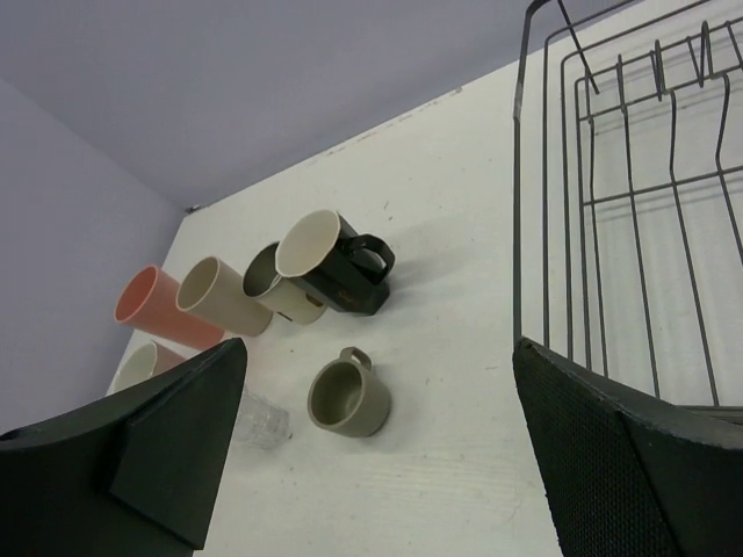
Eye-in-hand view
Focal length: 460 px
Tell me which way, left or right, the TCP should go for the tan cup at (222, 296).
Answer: left
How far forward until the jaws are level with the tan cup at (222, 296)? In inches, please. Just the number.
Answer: 10.0
